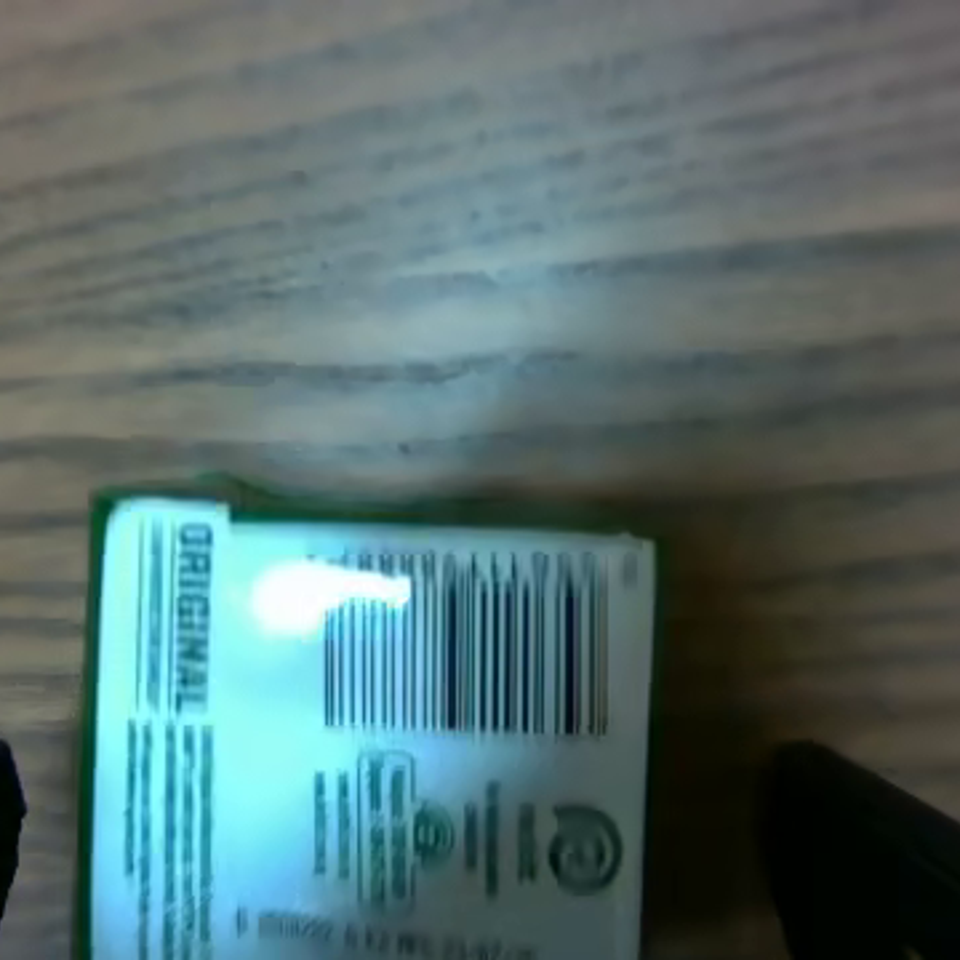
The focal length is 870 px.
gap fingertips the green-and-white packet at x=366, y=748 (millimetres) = 22
